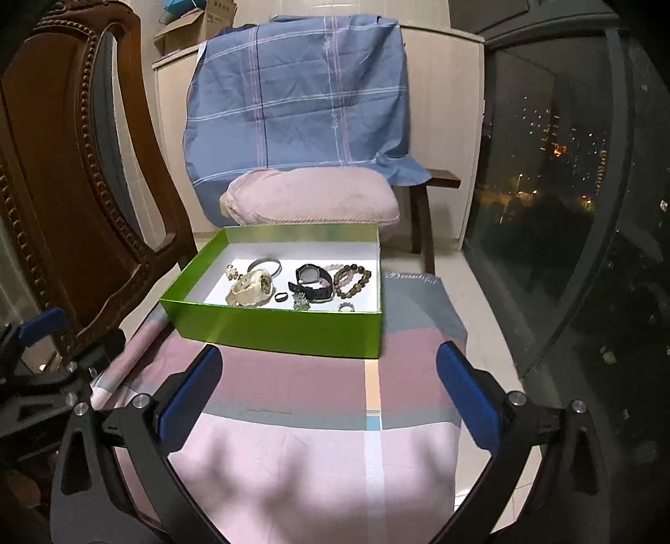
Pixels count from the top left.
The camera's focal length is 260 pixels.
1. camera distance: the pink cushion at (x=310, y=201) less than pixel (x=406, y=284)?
No
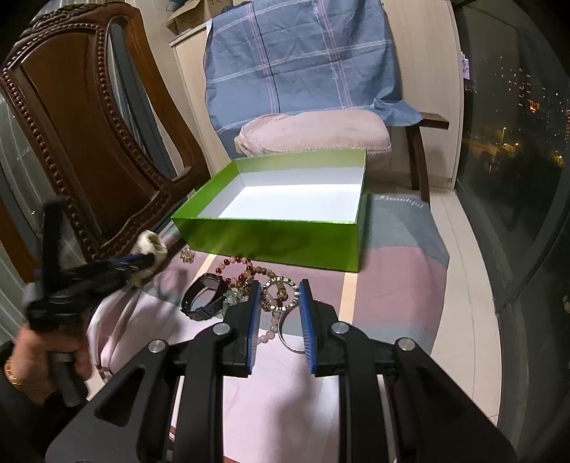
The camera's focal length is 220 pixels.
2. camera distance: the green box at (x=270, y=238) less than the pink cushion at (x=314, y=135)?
Yes
